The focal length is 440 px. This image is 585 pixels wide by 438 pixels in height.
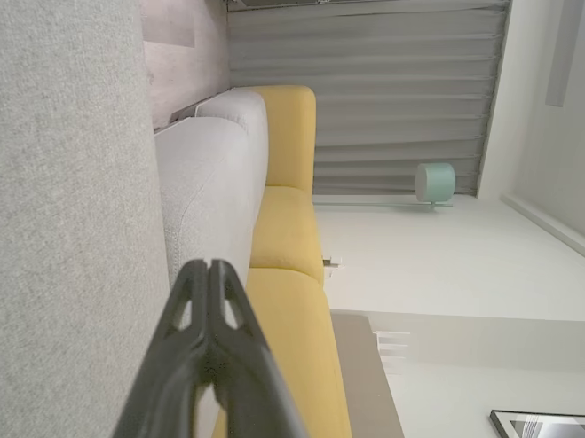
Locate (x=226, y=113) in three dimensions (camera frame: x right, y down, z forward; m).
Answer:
(-0.267, -0.427, 1.761)

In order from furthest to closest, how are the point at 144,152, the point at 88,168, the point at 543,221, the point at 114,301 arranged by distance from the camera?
the point at 543,221 > the point at 144,152 > the point at 114,301 > the point at 88,168

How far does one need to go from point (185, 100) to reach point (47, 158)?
1.956 metres

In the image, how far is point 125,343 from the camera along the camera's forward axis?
0.260 metres

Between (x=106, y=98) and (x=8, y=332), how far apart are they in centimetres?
14.9

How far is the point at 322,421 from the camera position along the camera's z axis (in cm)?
104.8

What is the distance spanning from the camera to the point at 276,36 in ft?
11.322

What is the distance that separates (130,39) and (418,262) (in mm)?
2547

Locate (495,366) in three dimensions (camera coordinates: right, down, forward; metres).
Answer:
(0.941, 0.699, 2.213)

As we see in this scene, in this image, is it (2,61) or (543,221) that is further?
(543,221)

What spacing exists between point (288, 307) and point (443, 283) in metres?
1.195

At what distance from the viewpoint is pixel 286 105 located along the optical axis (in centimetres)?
280.0

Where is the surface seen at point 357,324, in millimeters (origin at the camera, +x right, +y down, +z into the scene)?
(283, 478, 2025)

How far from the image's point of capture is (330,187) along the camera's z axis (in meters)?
3.899

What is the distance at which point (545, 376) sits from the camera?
7.127ft

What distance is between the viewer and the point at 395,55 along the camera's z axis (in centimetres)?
355.3

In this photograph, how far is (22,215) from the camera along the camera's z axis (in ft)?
0.507

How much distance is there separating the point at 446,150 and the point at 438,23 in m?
0.965

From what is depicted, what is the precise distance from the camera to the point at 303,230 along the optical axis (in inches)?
86.16

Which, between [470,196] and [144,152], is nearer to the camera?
[144,152]

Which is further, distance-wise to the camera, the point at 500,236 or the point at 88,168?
the point at 500,236

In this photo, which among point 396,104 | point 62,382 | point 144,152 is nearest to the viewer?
point 62,382

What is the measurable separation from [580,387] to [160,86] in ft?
7.290
